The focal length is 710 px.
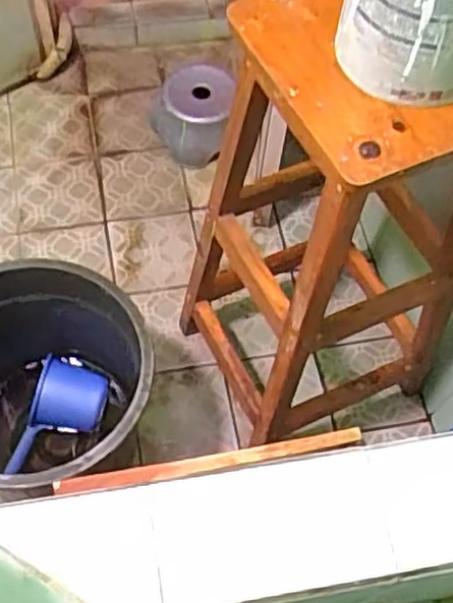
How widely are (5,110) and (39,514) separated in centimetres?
162.2

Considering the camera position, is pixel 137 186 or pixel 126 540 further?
pixel 137 186

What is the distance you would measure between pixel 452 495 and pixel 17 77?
1.783 m

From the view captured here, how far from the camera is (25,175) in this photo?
6.020 feet

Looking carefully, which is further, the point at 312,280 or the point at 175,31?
the point at 175,31

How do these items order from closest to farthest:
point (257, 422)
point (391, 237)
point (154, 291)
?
point (257, 422)
point (154, 291)
point (391, 237)

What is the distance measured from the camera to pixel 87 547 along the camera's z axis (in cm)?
58.8

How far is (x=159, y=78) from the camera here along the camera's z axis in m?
2.072

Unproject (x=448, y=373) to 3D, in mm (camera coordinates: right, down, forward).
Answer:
(433, 142, 1389)

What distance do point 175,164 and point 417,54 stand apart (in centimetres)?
114.9

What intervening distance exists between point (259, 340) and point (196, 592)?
1043mm

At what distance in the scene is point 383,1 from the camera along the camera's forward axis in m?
0.719

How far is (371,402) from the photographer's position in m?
1.523

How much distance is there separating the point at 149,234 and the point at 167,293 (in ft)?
0.622

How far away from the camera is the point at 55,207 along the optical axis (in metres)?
1.740

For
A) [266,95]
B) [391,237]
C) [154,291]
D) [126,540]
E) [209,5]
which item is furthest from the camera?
[209,5]

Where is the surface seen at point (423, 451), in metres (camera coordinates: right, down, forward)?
(0.184, 0.141, 0.659)

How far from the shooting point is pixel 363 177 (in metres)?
0.761

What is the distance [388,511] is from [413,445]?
69mm

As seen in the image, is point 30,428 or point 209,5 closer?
point 30,428

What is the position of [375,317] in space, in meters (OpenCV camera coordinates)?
(0.232, 0.026, 1.112)

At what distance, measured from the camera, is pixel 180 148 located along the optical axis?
1.825 meters

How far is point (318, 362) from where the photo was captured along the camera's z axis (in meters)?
1.620
